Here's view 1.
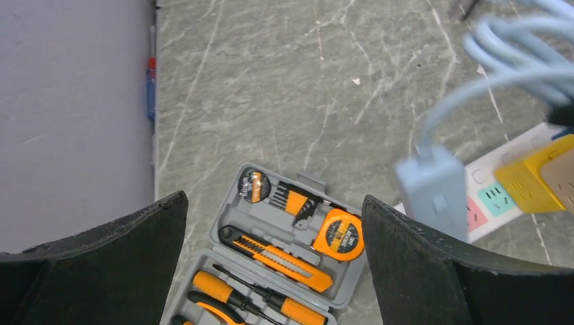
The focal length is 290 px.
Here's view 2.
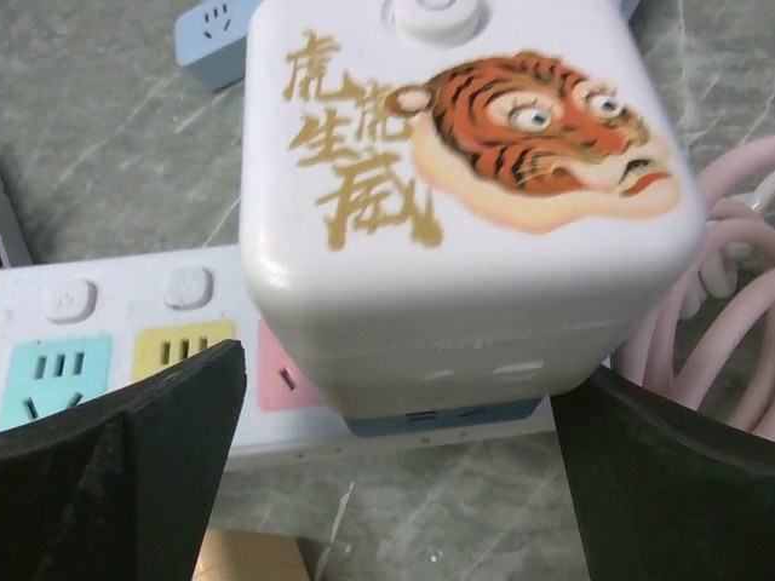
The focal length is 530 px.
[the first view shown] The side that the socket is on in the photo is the right.
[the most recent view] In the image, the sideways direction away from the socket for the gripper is right.
